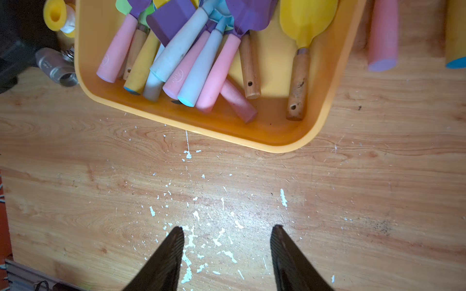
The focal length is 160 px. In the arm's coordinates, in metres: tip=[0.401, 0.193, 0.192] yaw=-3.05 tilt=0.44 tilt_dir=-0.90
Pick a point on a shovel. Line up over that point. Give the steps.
Shovel: pixel (306, 16)
Where the gripper would land: (256, 164)
Gap right in the image ≈ 0.063 m
Gap up in the image ≈ 0.194 m
Image right, in the arm's axes = (cos(yaw), sin(yaw)) = (cos(-3.05), sin(-3.05)) = (-0.996, -0.091)
Image up, in the arm's axes = (-sin(yaw), cos(yaw)) = (0.091, -0.996)
Move = gap right * image right + gap up * image up = 0.063 * (-0.996, -0.091) + 0.194 * (0.091, -0.996) = (-0.045, -0.199) m
New position = tip + move = (0.401, 0.193) + (-0.045, -0.199) = (0.356, -0.006) m
Distance to move = sqrt((-0.045)^2 + (-0.199)^2) = 0.204 m
Lined up to begin with (within 0.02 m)? 0.204 >= 0.02, so no
